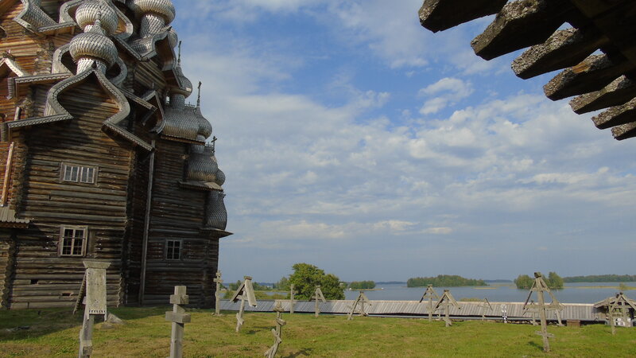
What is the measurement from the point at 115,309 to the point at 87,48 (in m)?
12.3

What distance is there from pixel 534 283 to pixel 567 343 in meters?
2.42

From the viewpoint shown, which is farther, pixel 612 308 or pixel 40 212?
pixel 612 308

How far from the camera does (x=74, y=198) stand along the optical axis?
66.0 feet

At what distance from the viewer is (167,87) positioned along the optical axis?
30.2m

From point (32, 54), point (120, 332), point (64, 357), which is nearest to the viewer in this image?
point (64, 357)

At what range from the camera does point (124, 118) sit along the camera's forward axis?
21.5 meters

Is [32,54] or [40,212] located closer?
[40,212]

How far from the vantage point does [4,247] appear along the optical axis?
18719 mm

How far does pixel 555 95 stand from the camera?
3283mm

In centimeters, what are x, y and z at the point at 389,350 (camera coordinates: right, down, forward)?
(231, 551, 1488)

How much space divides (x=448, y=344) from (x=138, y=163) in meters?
16.7

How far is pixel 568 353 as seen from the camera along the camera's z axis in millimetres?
14695

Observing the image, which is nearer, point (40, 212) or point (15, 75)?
point (40, 212)

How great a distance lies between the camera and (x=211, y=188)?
90.0ft

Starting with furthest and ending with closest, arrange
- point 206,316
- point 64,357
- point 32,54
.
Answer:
point 32,54 > point 206,316 > point 64,357

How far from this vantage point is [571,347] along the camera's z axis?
1593 cm

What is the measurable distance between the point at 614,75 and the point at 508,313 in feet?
123

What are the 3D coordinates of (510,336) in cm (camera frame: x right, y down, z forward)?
(775, 634, 1859)

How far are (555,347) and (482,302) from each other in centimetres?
2229

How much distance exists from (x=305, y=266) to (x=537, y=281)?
33.8m

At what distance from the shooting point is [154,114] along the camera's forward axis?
85.7 feet

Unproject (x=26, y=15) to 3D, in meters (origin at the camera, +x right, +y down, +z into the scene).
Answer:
(-15.02, -8.42, 23.86)
